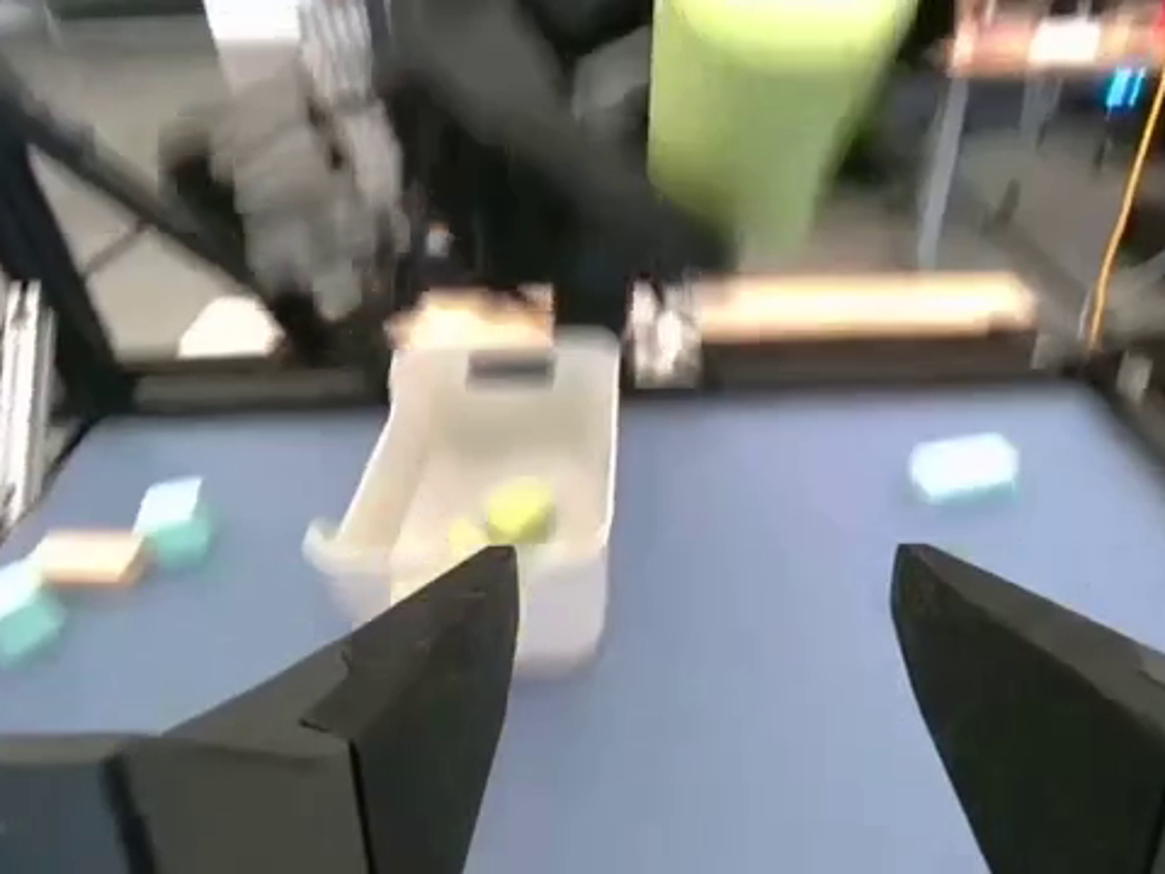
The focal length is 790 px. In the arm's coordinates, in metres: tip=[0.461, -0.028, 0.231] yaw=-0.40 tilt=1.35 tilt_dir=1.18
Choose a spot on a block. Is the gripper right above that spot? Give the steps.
Block: at (964, 469)
Going straight down, the gripper lands: below the image
Gap right in the image ≈ 0.187 m
Gap up in the image ≈ 0.306 m
Image right, in the arm's axes = (cos(yaw), sin(yaw)) = (cos(-0.40), sin(-0.40)) = (0.921, -0.389)
Image up, in the arm's axes = (-sin(yaw), cos(yaw)) = (0.389, 0.921)
Move = gap right × image right + gap up × image up = 0.187 × (0.921, -0.389) + 0.306 × (0.389, 0.921) = (0.291, 0.209) m
Target = tip + move = (0.461, -0.028) + (0.291, 0.209) = (0.752, 0.181) m
Length of the move = √(0.291² + 0.209²) = 0.358 m
Lined up (within 0.02 m)? 0.358 ≥ 0.02, so no
